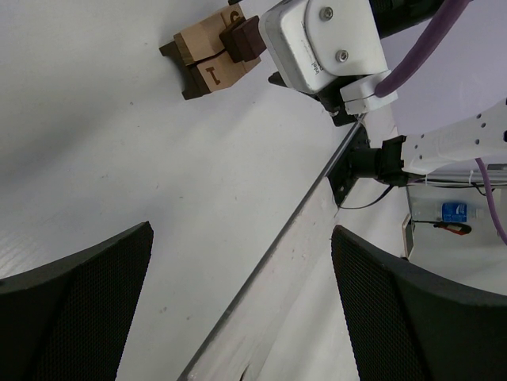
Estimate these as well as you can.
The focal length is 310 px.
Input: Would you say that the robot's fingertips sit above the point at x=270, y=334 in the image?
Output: Yes.
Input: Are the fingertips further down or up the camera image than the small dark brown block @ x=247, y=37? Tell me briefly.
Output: In the camera image, the fingertips appear further down.
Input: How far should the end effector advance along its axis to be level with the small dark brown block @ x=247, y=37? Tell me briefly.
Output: Close to 202 millimeters.
